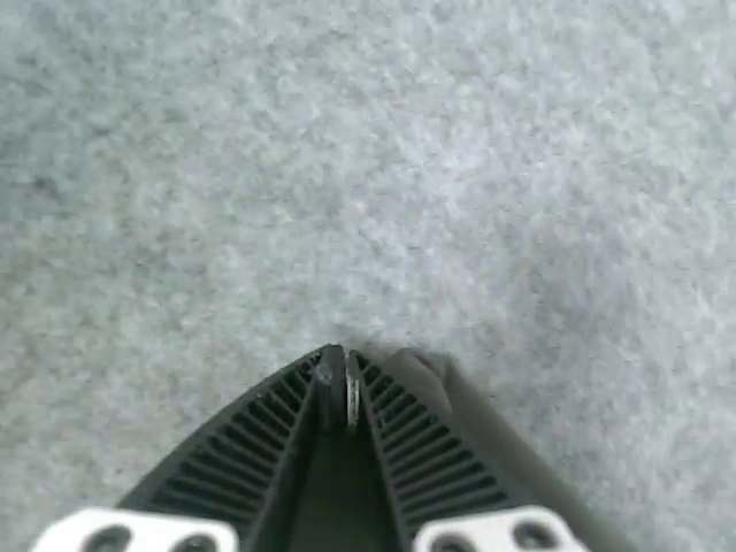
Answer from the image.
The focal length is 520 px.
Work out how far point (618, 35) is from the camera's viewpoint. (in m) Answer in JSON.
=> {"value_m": 0.178}
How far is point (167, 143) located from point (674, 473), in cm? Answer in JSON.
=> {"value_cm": 17.3}
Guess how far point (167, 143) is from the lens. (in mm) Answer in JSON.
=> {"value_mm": 134}
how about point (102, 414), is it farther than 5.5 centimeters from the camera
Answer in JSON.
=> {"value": true}
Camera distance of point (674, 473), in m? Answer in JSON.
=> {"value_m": 0.157}
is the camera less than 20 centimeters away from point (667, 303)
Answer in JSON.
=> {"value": true}
